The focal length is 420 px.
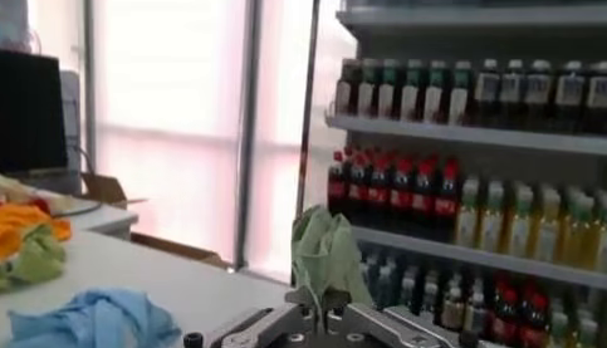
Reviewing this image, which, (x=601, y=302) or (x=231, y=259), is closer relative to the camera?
(x=601, y=302)

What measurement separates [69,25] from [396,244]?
2569 mm

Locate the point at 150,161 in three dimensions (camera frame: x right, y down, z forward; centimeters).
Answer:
(-93.7, -7.5, 250.9)

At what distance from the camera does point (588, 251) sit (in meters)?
1.142

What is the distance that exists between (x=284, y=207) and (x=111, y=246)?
1.366 meters

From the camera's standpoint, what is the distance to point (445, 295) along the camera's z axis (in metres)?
1.297

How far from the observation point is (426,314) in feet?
4.241

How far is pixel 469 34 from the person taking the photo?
1410 millimetres

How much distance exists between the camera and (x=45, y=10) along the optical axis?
9.100 ft

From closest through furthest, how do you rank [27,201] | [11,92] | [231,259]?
[27,201]
[11,92]
[231,259]

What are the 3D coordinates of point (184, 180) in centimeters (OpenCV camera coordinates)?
(-70.1, 3.9, 241.1)

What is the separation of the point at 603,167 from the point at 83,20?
283.0 centimetres

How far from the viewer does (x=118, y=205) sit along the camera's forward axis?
97.15 inches

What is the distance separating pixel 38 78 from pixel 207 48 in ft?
3.892

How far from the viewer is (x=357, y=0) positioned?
138.3 cm

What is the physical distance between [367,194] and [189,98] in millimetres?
1387

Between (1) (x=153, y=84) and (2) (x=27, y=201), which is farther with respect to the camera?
(1) (x=153, y=84)

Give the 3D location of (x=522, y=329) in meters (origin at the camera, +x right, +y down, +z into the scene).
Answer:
(0.639, 0.455, 1.199)

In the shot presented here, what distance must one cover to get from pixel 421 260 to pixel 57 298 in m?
1.218

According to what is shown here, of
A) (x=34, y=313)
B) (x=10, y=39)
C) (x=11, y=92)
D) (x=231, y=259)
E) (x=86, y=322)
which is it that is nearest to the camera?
(x=86, y=322)

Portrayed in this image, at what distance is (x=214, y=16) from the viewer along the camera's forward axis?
220.7cm

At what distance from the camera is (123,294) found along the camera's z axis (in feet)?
1.724
